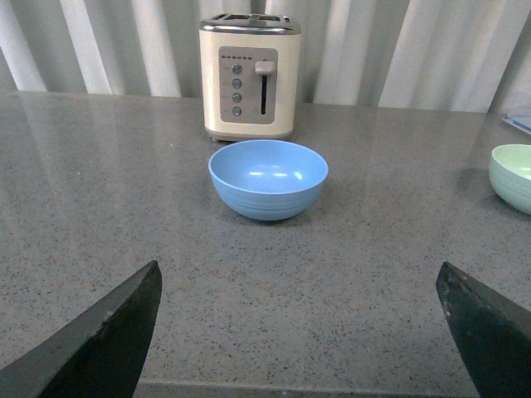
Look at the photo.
How distant is the blue bowl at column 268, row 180 from the gripper fingertips? (in centimeters) Return JSON.
=> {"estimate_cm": 33.6}
